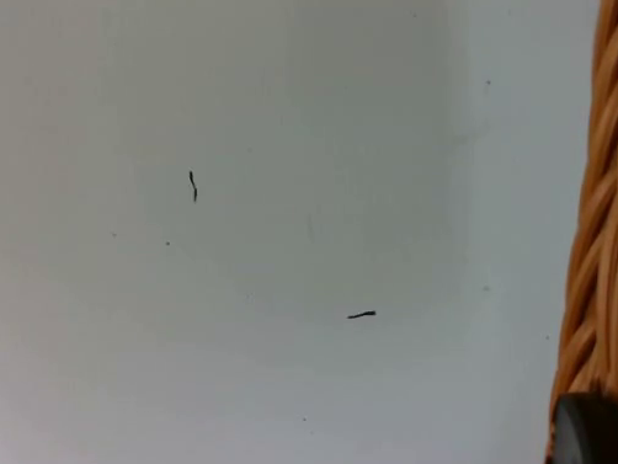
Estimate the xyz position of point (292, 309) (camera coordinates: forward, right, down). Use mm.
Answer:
(351, -8, 36)

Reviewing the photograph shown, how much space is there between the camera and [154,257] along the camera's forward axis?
0.33 m

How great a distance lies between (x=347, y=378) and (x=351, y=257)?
60 mm

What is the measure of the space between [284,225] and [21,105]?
0.390 ft

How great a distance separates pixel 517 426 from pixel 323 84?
0.21 meters

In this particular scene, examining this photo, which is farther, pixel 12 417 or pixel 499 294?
pixel 499 294

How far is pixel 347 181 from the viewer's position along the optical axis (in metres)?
0.35

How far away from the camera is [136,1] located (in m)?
0.32

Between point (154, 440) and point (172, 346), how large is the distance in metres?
0.04

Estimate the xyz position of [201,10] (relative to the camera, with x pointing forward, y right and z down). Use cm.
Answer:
(32.2, -4.5, -9.3)

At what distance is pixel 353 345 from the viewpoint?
0.36 meters

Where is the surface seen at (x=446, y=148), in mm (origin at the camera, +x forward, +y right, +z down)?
(361, 66, -40)

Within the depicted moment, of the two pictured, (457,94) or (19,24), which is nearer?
(19,24)

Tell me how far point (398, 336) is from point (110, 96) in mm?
173

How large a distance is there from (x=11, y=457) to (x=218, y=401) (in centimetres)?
8.9

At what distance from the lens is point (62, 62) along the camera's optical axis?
0.31 m

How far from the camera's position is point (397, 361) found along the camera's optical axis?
1.214ft

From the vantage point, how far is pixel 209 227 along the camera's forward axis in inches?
13.19

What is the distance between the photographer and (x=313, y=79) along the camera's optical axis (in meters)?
0.34

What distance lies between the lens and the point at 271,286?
346 mm
